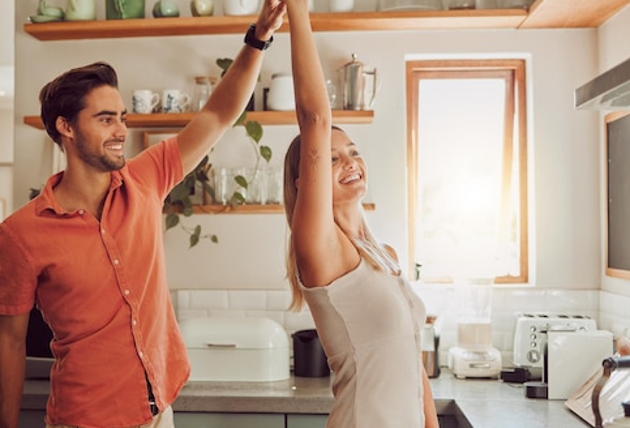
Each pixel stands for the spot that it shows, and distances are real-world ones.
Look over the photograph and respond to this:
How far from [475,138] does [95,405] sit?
2.13m

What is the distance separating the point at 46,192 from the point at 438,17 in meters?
1.74

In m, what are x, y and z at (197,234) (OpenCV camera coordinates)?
(-0.47, 0.08, 3.19)

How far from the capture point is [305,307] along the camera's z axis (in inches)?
130

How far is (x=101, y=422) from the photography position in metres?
1.89

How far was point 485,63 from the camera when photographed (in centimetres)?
332

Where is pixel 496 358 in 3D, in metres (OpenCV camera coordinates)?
(0.66, 0.53, 2.97)

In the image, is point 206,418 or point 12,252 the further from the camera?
point 206,418

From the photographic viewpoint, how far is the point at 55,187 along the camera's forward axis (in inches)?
79.5

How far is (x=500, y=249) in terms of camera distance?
340 cm

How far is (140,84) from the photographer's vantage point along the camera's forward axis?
331 cm

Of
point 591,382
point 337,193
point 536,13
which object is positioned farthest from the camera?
point 536,13

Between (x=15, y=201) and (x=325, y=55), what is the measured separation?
145cm

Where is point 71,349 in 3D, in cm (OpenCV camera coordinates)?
(-59, 33, 192)

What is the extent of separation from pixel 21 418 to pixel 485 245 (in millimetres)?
1940

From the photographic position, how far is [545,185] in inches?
128

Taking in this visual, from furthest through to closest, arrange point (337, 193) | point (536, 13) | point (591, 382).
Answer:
point (536, 13) > point (591, 382) > point (337, 193)

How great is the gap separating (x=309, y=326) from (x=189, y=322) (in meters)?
0.55

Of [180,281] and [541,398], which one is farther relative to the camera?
[180,281]

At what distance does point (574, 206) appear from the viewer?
3249 millimetres

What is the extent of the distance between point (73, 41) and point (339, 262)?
2.12 metres

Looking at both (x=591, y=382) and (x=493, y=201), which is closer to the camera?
(x=591, y=382)

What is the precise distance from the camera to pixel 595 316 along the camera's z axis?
10.5ft
